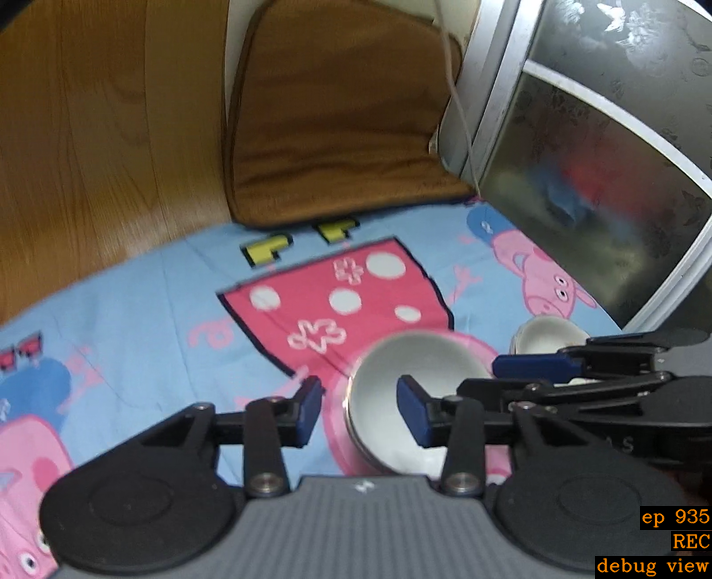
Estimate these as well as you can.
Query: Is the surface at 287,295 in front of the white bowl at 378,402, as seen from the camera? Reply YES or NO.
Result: NO
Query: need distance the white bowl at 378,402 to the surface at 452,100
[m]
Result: 0.556 m or so.
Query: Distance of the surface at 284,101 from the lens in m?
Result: It's about 0.330 m away.
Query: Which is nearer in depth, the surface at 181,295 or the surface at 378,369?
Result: That's the surface at 378,369.
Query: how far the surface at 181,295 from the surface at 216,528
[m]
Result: Roughly 0.276 m.
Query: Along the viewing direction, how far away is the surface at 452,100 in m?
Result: It's about 0.507 m away.
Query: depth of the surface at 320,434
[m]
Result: That's 0.213 m.
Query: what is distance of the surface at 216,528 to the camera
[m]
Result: The camera is 0.042 m from the surface at 216,528.
